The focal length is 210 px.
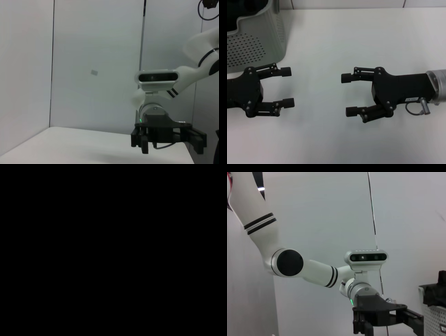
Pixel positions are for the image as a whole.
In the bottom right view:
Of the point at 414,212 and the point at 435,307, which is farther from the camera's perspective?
the point at 414,212

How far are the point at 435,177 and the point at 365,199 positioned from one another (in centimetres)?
25.4

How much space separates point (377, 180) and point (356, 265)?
1.341 feet

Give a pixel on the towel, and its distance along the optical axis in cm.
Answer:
[436,290], 52.8 cm

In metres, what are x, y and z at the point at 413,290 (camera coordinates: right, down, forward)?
(0.261, 0.126, 0.729)

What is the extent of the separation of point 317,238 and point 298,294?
0.715 feet

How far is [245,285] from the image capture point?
2.174 metres

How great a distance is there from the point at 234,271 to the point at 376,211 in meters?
1.717

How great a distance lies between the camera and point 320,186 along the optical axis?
77.2cm

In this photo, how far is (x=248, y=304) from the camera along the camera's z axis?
7.161 feet

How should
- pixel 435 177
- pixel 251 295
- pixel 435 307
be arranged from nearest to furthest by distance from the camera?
pixel 435 307 < pixel 435 177 < pixel 251 295

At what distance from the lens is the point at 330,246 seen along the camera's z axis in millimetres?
763

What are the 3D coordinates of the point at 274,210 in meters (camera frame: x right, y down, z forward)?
(-0.245, -0.167, 0.787)

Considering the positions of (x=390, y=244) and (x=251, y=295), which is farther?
(x=251, y=295)

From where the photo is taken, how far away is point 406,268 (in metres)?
0.734

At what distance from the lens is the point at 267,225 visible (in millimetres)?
470

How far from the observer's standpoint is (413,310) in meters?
0.724

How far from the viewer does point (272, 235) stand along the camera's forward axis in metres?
0.479
